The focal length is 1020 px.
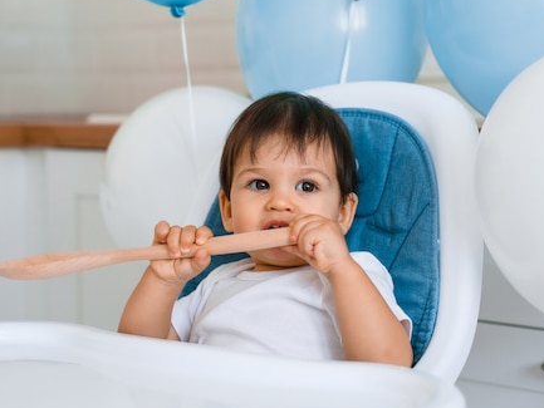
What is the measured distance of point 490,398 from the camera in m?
1.59

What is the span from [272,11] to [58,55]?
146cm

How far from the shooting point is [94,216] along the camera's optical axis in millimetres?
2220

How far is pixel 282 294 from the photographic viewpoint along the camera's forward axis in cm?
123

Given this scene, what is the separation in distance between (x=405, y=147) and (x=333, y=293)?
24 centimetres

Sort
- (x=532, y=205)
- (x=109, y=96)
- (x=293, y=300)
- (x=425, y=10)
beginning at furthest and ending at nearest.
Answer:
1. (x=109, y=96)
2. (x=425, y=10)
3. (x=293, y=300)
4. (x=532, y=205)

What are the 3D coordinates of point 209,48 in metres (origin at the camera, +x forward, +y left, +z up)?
(2.54, 0.16, 0.39)

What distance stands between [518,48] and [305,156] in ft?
1.10

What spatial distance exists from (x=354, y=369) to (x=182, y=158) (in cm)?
76

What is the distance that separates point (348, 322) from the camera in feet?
3.69

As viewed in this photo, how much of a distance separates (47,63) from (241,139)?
5.65 ft

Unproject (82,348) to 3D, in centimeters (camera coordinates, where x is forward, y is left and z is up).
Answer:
(109, 20, -15)

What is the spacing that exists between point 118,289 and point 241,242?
1.11 m

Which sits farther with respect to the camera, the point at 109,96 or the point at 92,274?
the point at 109,96

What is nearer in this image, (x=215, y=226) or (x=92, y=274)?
(x=215, y=226)

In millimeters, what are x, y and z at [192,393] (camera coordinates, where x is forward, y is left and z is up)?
(934, 72, -173)

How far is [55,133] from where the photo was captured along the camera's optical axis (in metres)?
2.21

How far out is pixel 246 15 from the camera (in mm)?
1667

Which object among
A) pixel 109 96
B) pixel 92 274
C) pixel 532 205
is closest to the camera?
pixel 532 205

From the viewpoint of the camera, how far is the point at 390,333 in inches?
44.0

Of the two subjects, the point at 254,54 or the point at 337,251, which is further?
the point at 254,54

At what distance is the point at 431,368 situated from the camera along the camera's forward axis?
1.08 m

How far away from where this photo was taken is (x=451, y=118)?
126 centimetres
